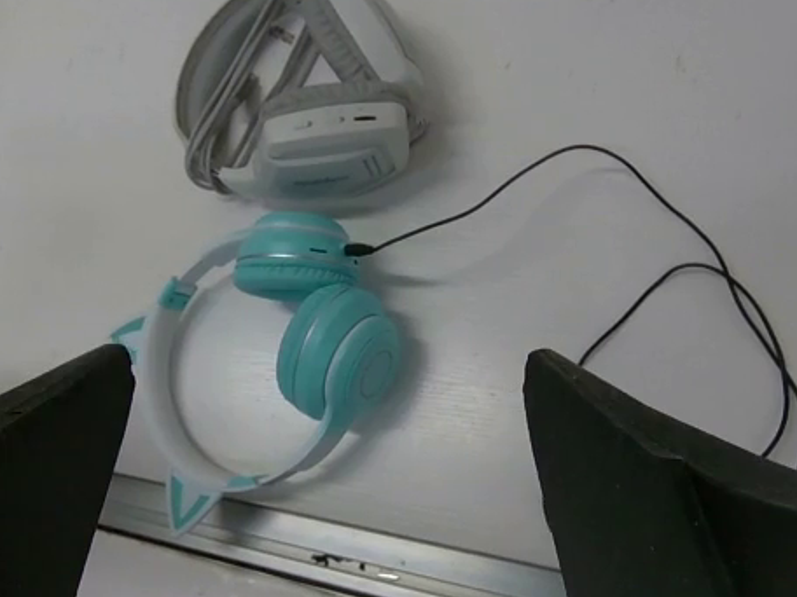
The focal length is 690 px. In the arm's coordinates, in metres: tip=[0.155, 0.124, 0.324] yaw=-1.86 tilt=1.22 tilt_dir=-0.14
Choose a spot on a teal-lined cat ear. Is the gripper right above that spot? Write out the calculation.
Teal-lined cat ear: at (189, 503)
Spot straight below the gripper: (533, 453)
Error right in the image ≈ -0.229 m
Error up in the image ≈ -0.031 m
Image right, in the arm's axes = (cos(yaw), sin(yaw)) = (cos(-1.86), sin(-1.86)) = (-0.285, -0.958)
Image up, in the arm's axes = (-sin(yaw), cos(yaw)) = (0.958, -0.285)
Move = error right * image right + error up * image up = -0.229 * (-0.285, -0.958) + (-0.031) * (0.958, -0.285) = (0.036, 0.228) m
Target = tip + move = (0.155, 0.124) + (0.036, 0.228) = (0.191, 0.352) m
Distance to move = sqrt(0.036^2 + 0.228^2) = 0.231 m
Lined up (within 0.02 m)? 0.231 >= 0.02, so no
